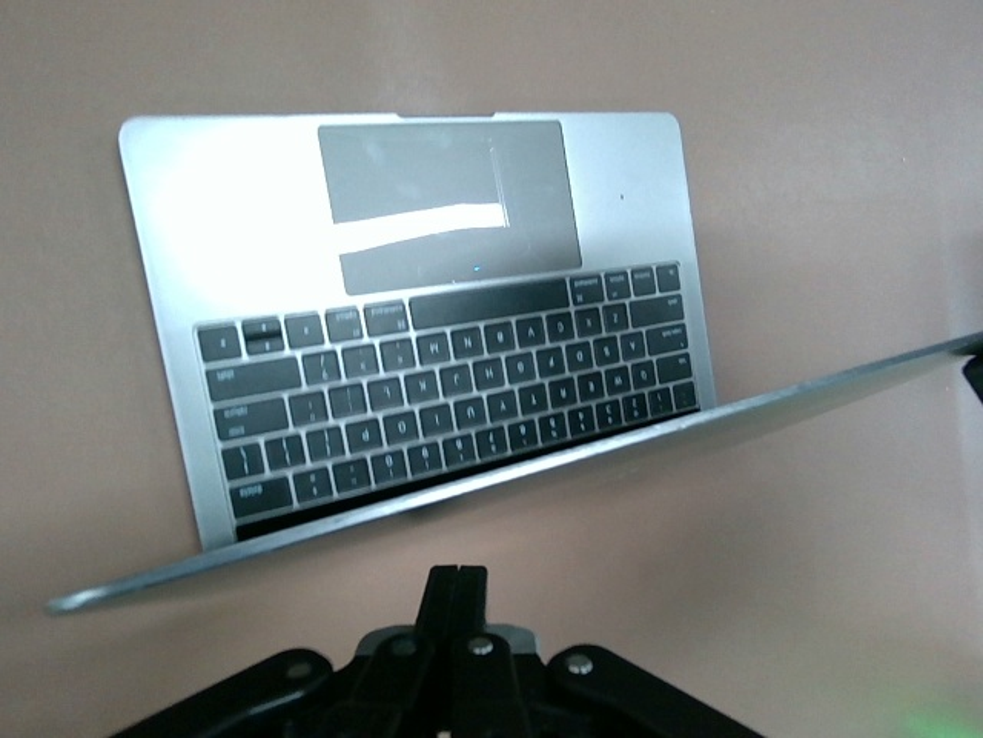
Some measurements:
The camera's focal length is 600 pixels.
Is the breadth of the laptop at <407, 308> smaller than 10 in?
Yes
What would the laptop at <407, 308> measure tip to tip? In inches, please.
11.9 in
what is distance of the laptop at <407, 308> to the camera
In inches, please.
12.0 in
